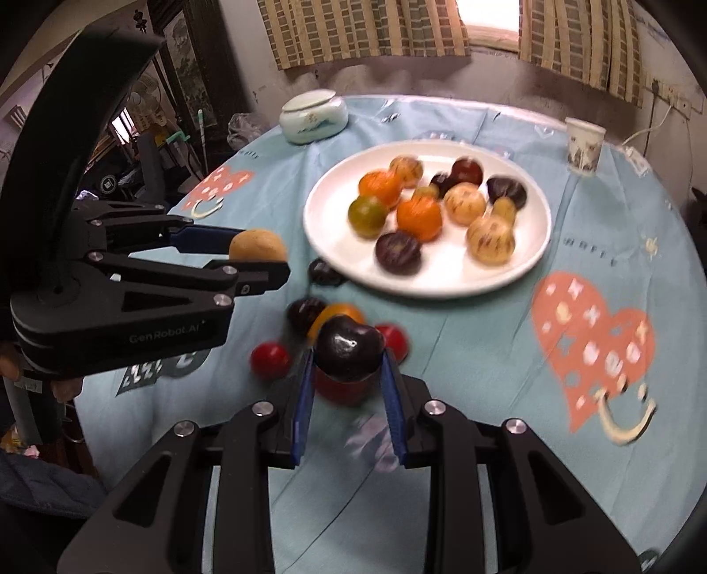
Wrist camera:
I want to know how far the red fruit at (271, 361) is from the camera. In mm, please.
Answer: 192 millimeters
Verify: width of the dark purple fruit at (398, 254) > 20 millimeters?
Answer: yes
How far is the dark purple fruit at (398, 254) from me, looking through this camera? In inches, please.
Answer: 8.6 inches
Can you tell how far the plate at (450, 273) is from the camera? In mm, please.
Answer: 222 millimeters
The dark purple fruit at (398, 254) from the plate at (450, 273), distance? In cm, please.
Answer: 4.9 centimeters
